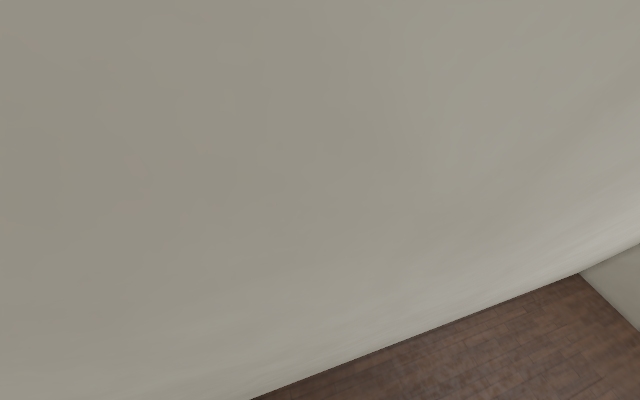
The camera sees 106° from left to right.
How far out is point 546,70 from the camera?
18.2cm

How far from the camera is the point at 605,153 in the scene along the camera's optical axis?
0.338 meters

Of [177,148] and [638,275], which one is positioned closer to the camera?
[177,148]

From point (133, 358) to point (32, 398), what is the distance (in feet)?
0.499

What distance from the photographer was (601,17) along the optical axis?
16.1 cm

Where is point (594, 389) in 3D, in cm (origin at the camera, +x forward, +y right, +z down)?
(177.7, 201.9, 139.4)

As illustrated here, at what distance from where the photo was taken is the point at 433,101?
0.557ft

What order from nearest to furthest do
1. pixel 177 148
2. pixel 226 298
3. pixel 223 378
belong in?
pixel 177 148 → pixel 226 298 → pixel 223 378

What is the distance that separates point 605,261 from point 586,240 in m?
2.145

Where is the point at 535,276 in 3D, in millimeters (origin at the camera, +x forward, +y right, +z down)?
(1350, 1204, 427)

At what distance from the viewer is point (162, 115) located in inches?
4.78

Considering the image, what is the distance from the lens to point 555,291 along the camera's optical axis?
89.69 inches

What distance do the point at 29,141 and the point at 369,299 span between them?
557 mm

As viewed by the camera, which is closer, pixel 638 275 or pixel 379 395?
pixel 379 395

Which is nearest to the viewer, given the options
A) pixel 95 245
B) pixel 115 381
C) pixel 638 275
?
pixel 95 245

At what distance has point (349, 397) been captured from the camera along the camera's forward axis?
1582 mm

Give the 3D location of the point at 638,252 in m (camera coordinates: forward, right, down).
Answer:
(2.041, 2.691, 0.444)

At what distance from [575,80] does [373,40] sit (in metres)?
0.200

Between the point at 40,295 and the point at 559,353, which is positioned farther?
the point at 559,353

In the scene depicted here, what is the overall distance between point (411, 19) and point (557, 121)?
22.0cm

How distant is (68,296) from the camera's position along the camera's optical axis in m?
0.205

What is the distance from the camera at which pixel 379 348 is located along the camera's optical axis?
5.632 ft

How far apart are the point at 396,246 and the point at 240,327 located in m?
0.292
